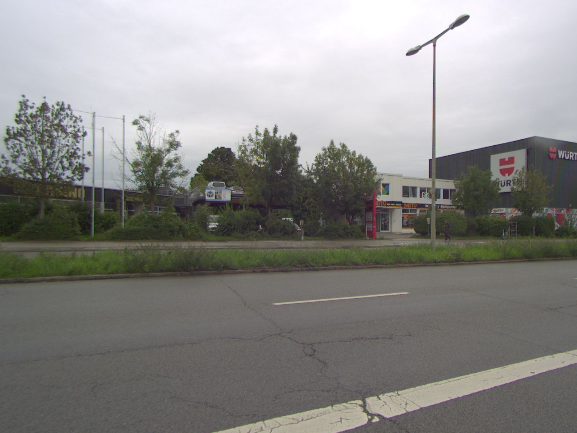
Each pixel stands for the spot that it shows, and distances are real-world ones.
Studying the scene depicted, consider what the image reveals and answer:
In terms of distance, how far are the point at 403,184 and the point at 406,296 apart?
4805 centimetres

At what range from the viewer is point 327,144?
108 feet

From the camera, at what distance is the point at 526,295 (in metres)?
7.86

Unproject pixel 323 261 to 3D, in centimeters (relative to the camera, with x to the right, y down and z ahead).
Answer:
(106, 129, 1113)

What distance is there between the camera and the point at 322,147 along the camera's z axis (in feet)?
107

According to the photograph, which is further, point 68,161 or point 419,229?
point 419,229

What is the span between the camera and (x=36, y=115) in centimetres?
2466

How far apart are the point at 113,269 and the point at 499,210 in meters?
53.8

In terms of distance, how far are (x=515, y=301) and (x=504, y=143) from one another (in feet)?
170

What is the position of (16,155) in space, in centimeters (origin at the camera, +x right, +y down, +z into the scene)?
(-1616, -345, 2295)

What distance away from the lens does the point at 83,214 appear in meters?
26.3

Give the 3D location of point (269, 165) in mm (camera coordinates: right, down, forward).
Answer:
(-1439, -3710, 28574)

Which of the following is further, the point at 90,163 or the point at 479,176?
the point at 479,176

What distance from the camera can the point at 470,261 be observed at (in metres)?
13.2

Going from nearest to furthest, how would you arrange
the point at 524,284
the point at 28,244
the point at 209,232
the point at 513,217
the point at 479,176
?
1. the point at 524,284
2. the point at 28,244
3. the point at 209,232
4. the point at 479,176
5. the point at 513,217

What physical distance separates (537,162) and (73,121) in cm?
5135

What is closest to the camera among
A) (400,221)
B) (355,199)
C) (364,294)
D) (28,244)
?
(364,294)

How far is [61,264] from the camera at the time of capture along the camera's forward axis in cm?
913

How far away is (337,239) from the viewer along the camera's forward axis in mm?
30695

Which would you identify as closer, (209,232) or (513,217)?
(209,232)

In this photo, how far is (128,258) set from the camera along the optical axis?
8968 mm

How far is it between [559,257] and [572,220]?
44.9m

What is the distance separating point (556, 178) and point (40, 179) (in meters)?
57.4
